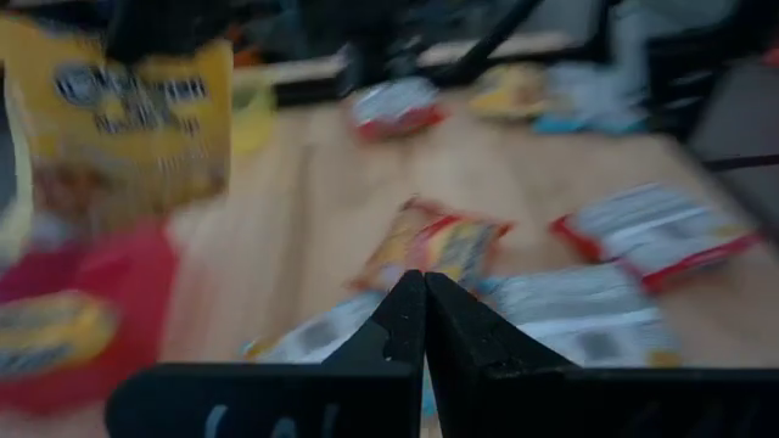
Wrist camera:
The yellow packet at (x=125, y=127) sits toward which compass direction, east or west, if this photo was taken with the camera level and looking south?
=> East
If a wipe transition reveals the image starting from the right edge, is the gripper revealed after or before the yellow packet at (x=125, y=127)?
=> Before
